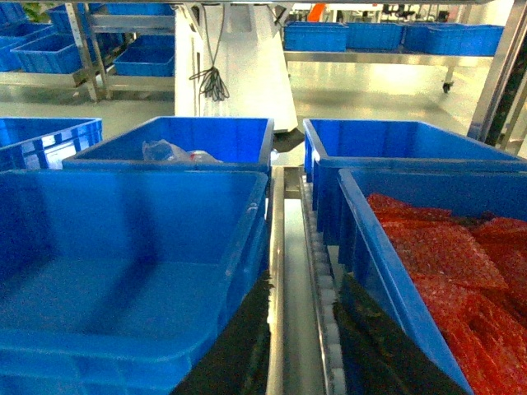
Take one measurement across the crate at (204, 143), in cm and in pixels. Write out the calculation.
Real size ≈ 35.8 cm
Edges: (102, 141), (272, 145)
Apparent size = √((272 − 102)² + (145 − 141)²) = 170 px
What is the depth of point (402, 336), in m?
0.074
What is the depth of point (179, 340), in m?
0.196
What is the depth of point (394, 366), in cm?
6.6
